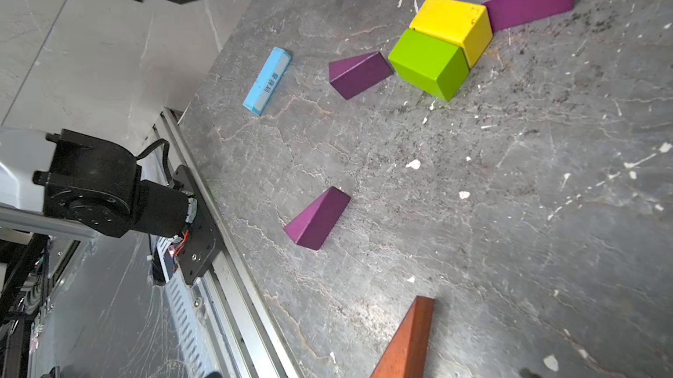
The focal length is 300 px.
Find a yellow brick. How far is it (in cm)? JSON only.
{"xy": [452, 20], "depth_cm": 23.3}
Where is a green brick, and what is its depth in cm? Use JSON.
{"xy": [429, 62], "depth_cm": 23.4}
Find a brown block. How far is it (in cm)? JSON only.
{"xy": [397, 375], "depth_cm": 18.1}
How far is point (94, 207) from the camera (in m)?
0.31
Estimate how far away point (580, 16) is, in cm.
21.1
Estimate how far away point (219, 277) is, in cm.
35.1
